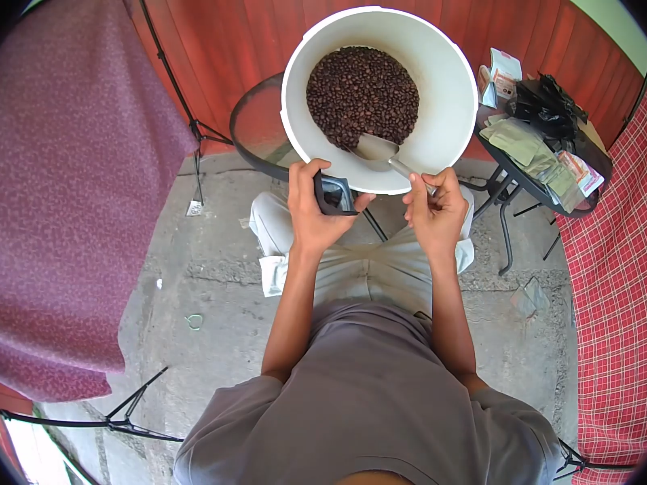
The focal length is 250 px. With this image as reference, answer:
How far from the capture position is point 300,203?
0.300 m

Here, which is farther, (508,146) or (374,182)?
(508,146)

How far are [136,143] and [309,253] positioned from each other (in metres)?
0.887

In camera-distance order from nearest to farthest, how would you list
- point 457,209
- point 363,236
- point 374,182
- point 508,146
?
point 457,209 < point 374,182 < point 508,146 < point 363,236

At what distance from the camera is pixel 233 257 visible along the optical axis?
115.2 cm

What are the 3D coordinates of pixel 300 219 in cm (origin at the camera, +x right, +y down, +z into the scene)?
(-2.8, -2.9, 31.3)

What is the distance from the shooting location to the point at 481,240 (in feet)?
3.512

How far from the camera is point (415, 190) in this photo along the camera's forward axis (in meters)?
0.285

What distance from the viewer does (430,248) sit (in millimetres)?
285

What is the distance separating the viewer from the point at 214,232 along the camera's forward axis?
119.6 cm

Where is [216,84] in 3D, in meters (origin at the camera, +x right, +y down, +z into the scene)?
(-0.558, -0.825, 1.023)

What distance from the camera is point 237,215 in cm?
124.0

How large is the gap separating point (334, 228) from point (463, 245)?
0.381 meters

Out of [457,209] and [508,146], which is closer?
[457,209]

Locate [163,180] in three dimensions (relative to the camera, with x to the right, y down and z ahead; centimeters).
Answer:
(-70.9, -27.6, 91.4)

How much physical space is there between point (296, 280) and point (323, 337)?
100 mm

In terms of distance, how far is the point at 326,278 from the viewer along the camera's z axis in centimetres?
48.1

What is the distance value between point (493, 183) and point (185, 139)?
1397mm

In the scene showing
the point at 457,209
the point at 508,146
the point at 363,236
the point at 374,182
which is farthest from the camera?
the point at 363,236

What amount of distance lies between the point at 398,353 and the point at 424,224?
0.608 ft

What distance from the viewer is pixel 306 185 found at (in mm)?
284

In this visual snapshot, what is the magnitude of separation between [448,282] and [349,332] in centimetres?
16.2
